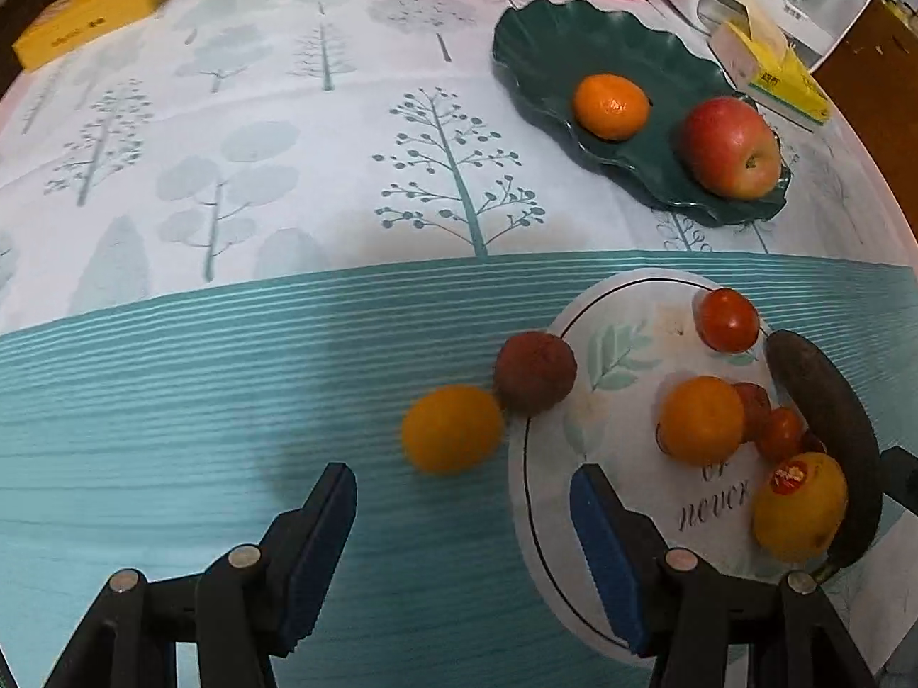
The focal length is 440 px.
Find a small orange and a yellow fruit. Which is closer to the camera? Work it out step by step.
Small orange: at (611, 108), depth ≈ 20.8 cm
Yellow fruit: at (454, 427), depth ≈ 14.6 cm
Compare the depths: 14.6 < 20.8
Closer: yellow fruit
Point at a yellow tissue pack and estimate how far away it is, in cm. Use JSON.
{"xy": [757, 57], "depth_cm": 27.9}
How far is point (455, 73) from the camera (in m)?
0.243
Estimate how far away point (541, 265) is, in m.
0.204
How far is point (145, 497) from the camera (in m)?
0.143
